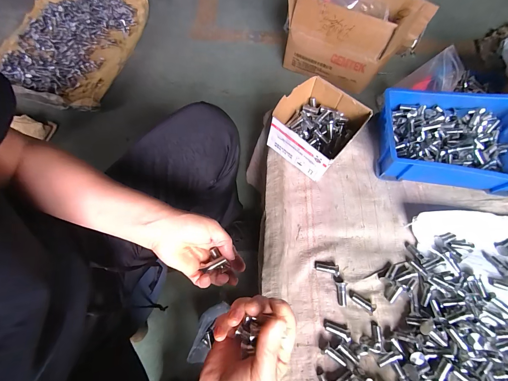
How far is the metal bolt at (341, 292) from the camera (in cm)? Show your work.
Opposite edges: (340, 282), (341, 306)
Actual span: about 3.7 cm
Span in pixels = sqrt((341 - 340)^2 + (306 - 282)^2) = 24 px
Focal length: about 250 px
Distance from the camera = focal length * actual span / span in pixels = 250 * 3.7 / 24 = 38.5 cm
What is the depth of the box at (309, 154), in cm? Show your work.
Opposite edges: (340, 89), (286, 160)
Actual span: about 17.4 cm
Span in pixels = sqrt((340 - 286)^2 + (160 - 89)^2) = 89 px
Distance from the camera = focal length * actual span / span in pixels = 250 * 17.4 / 89 = 48.9 cm
